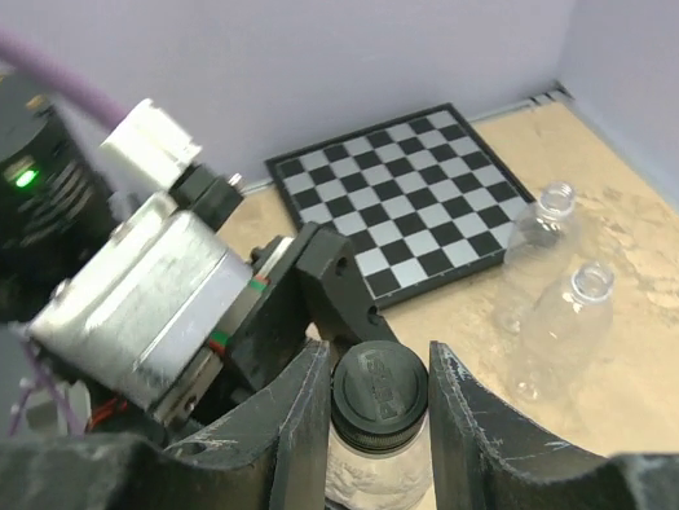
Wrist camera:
**Which half of the frame is the worse place to drop a tool that must not touch the bottle located at (543, 242), right or left?
a. left
b. right**
b.

**Is it false that the black cap located at (379, 382) is bigger than the bottle located at (543, 242) in real life?
a. no
b. yes**
b.

**Suppose the image were accidentally flipped horizontally. Would the black cap located at (379, 382) then show up to the left or right of the bottle located at (543, 242)?
a. left
b. right**
b.

**Suppose the robot's fingers can barely span the bottle located at (543, 242). Would they span the black cap located at (379, 382)?
a. no
b. yes**
b.

